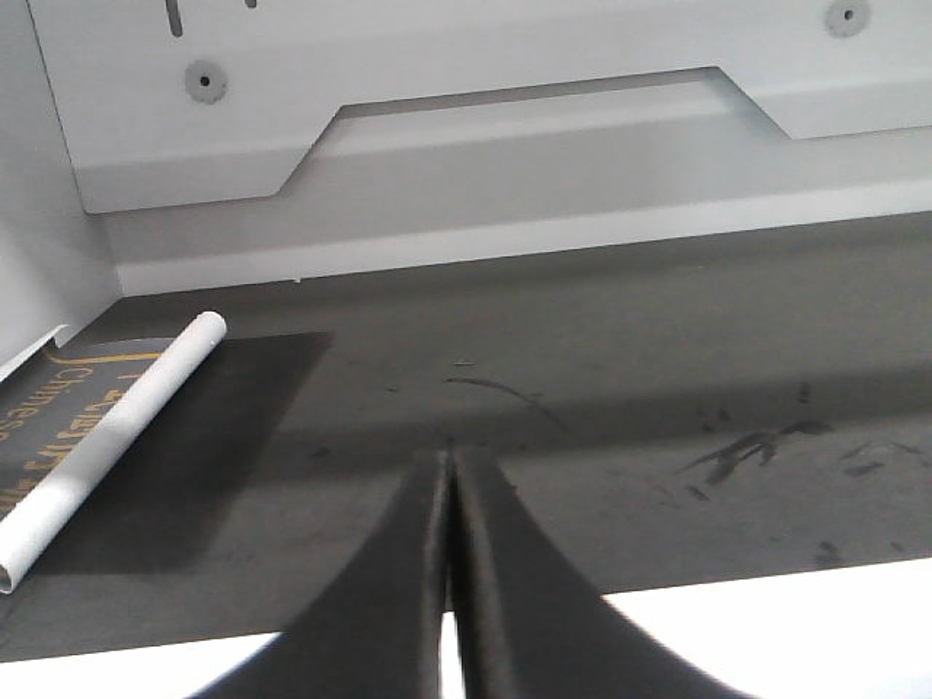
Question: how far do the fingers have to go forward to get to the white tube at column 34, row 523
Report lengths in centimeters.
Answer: 28.7 cm

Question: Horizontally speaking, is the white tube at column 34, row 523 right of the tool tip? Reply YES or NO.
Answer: NO

